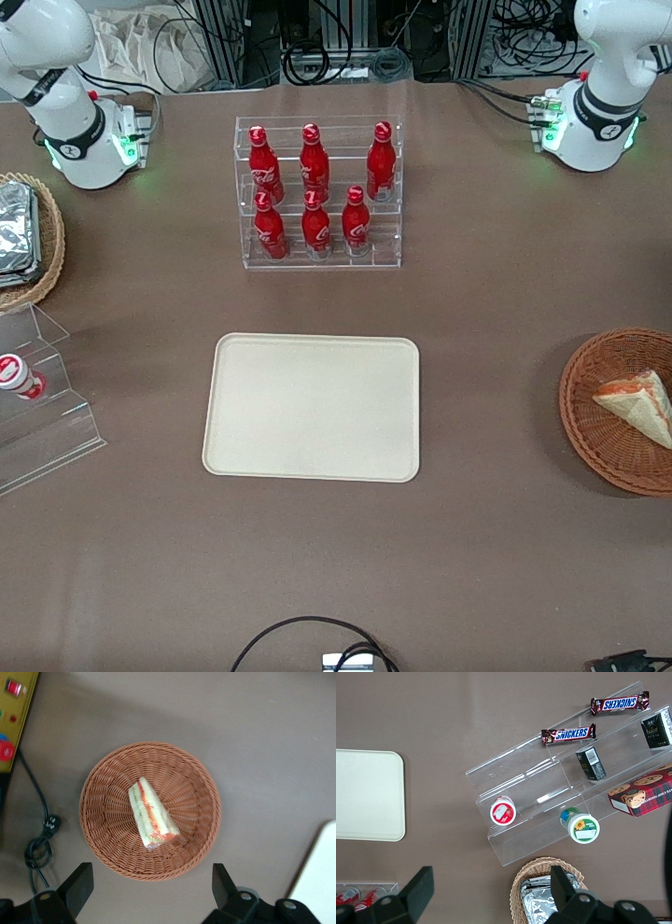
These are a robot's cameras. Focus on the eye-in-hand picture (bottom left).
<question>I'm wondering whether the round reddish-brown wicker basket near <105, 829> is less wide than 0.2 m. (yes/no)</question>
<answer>No.</answer>
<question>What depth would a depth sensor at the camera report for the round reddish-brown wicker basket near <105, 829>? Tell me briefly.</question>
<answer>The camera is 0.465 m from the round reddish-brown wicker basket near <105, 829>.</answer>
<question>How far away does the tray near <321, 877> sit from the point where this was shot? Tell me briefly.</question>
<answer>0.476 m or so.</answer>
